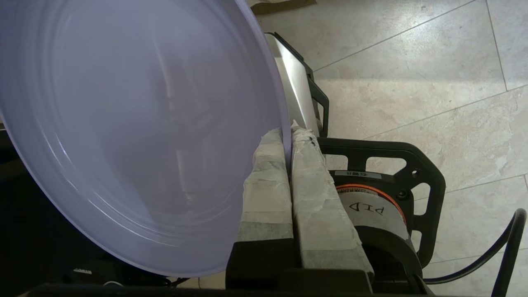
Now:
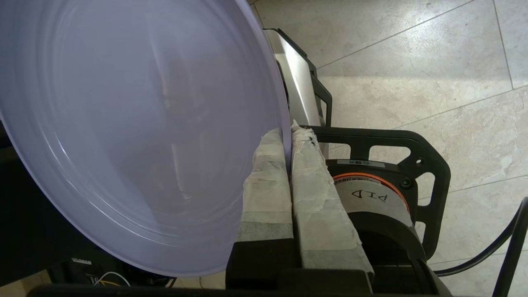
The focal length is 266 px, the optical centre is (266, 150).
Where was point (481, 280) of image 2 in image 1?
[477, 279]
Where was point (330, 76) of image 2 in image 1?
[326, 79]
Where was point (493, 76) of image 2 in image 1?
[487, 78]
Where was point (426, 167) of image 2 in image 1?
[421, 178]
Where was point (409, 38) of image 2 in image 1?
[405, 40]
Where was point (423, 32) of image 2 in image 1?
[418, 35]
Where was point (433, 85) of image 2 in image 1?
[428, 87]
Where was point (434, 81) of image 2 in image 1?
[430, 83]
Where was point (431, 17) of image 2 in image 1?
[426, 20]
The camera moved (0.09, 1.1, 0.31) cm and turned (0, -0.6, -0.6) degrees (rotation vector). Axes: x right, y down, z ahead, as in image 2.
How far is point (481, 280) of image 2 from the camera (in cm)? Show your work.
In image 1: (477, 279)
Lens distortion: small
Corrected for the turn = (477, 279) rotated by (0, 0.6, 0.6) degrees = (480, 282)
Shift in y = 282 − 280 = 2 px, too small to triangulate
Depth by eye ≈ 116.1 cm
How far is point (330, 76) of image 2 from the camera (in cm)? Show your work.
In image 1: (326, 79)
Lens distortion: small
Corrected for the turn = (326, 79) rotated by (0, 0.6, 0.6) degrees = (330, 79)
Shift in y = 79 − 76 = 3 px, too small to triangulate
Depth by eye ≈ 103.2 cm
